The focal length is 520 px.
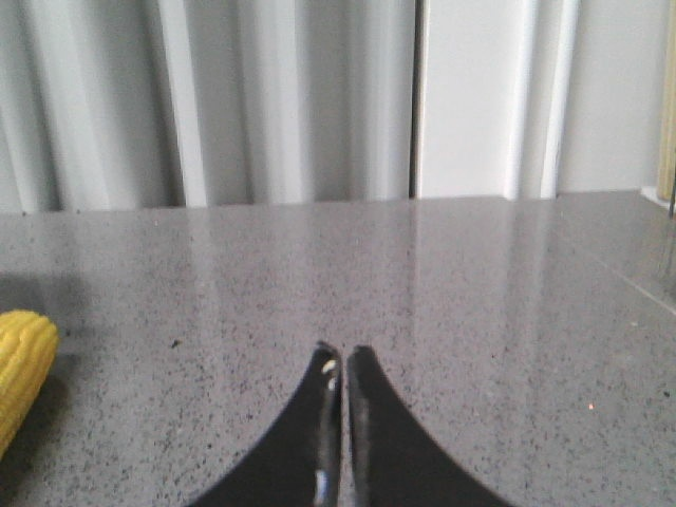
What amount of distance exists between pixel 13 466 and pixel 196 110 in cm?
46.3

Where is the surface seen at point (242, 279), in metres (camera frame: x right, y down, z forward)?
(-0.085, 0.031, 0.439)

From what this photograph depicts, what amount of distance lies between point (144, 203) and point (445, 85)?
40.9 centimetres

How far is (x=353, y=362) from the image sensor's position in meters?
0.103

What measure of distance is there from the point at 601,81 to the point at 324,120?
351mm

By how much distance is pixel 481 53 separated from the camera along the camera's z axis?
0.634 m

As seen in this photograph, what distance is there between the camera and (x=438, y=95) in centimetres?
64.8

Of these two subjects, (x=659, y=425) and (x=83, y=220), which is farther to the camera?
(x=83, y=220)

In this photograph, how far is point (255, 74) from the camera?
0.634 meters

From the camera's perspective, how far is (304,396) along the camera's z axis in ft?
0.295

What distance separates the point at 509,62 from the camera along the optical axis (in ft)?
2.103

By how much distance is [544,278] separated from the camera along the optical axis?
436 mm

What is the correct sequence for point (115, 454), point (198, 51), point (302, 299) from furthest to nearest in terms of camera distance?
point (198, 51) > point (302, 299) > point (115, 454)

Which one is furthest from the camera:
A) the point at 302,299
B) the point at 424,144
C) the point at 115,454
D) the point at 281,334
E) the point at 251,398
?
the point at 424,144

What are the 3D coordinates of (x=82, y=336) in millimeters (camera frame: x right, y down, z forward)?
(-175, 63, 352)

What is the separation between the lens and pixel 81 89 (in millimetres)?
618

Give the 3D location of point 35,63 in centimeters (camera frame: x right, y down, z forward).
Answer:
(-35.7, -20.8, 60.7)

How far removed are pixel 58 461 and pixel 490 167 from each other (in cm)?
58.8

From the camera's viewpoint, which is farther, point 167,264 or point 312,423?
point 167,264

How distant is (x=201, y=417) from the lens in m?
0.270

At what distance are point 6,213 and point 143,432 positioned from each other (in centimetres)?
51.0

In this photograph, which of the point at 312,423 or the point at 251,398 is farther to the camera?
the point at 251,398

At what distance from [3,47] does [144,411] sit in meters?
0.534
